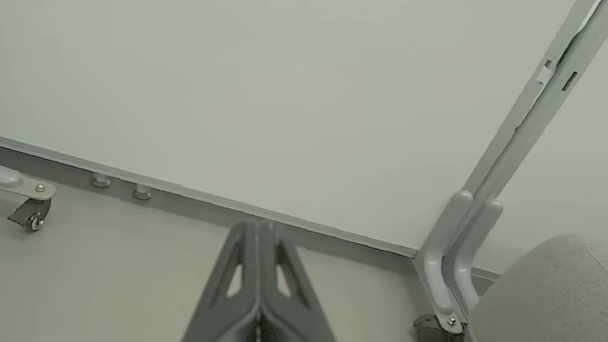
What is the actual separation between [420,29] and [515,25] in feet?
0.49

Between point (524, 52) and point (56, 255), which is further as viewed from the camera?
point (524, 52)

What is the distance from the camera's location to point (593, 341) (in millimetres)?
566

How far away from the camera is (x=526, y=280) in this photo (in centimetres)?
70.4

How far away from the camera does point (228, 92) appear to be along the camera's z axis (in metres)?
0.81

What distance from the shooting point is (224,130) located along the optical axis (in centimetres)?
84.0

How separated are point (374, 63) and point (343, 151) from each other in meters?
0.16

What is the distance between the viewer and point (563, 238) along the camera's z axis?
712 mm

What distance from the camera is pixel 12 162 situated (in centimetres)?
85.3

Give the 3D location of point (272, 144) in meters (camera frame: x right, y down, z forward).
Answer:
(-0.057, -0.047, 0.861)

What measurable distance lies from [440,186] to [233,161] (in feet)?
1.28

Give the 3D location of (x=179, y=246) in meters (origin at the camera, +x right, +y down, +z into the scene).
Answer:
(-0.229, 0.140, 0.854)

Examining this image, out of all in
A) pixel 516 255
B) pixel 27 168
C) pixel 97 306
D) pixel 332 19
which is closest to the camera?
pixel 97 306

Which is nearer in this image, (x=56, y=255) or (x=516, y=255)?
(x=56, y=255)

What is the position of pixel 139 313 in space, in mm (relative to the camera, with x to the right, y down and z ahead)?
(-249, 218, 689)

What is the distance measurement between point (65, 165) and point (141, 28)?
0.34 meters

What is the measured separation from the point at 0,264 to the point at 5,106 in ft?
0.94

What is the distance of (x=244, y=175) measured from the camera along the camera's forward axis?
34.82 inches

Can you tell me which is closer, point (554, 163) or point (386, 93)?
point (386, 93)

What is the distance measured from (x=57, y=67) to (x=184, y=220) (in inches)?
14.28

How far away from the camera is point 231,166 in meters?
0.87

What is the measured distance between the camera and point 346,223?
3.131ft

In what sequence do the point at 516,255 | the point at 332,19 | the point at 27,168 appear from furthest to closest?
the point at 516,255 → the point at 27,168 → the point at 332,19
